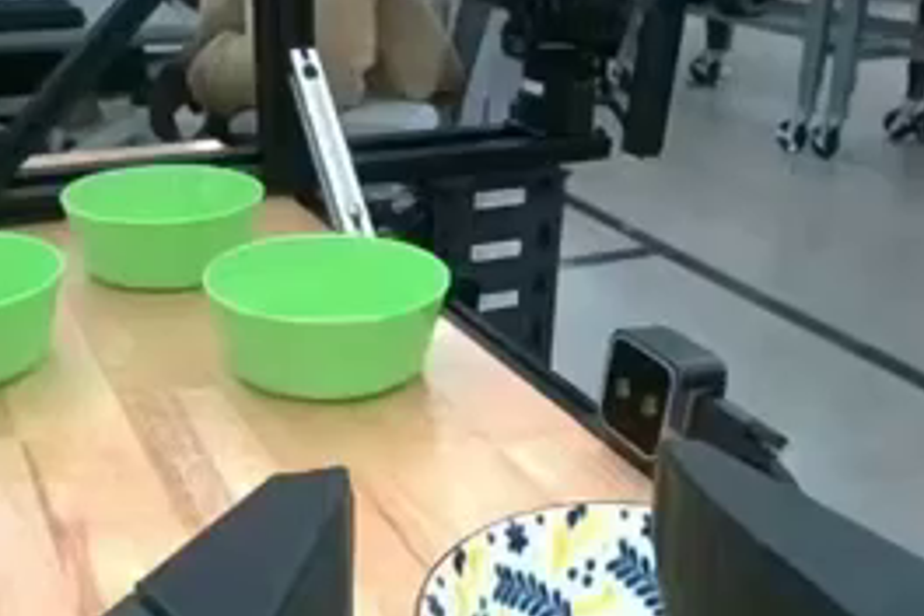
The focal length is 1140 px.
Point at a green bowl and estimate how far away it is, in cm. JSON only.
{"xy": [344, 274], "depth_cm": 59.7}
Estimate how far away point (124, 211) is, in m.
0.70
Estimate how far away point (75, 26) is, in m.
1.11
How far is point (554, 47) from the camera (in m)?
0.94
